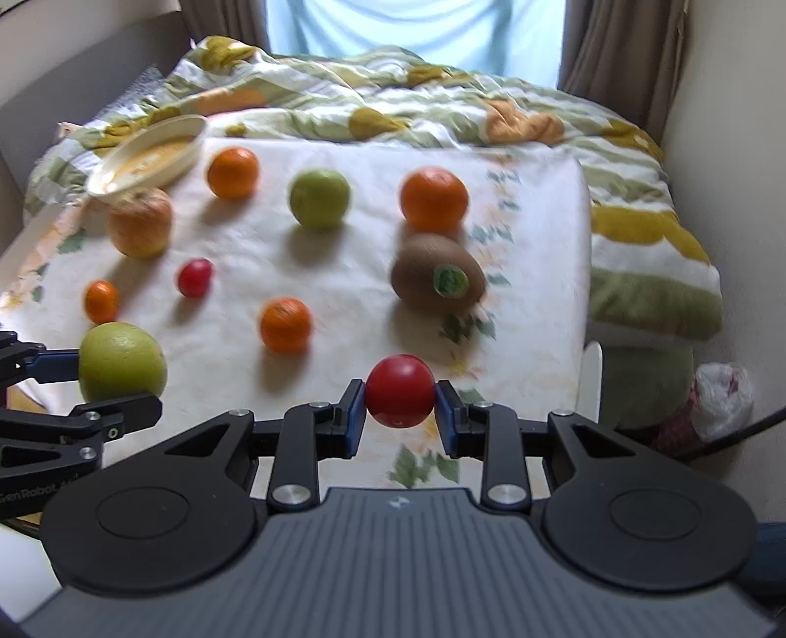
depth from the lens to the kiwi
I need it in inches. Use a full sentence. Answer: In camera coordinates, the kiwi has a depth of 8.6 in.
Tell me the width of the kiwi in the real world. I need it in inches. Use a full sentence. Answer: A grasp on the kiwi requires a jaw opening of about 2.3 in.
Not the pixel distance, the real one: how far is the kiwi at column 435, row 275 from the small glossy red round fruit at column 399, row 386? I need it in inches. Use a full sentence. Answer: The kiwi at column 435, row 275 and the small glossy red round fruit at column 399, row 386 are 4.1 in apart.
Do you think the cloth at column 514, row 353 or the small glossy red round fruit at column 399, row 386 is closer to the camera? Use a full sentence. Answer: Between the cloth at column 514, row 353 and the small glossy red round fruit at column 399, row 386, the lens is nearest to the small glossy red round fruit.
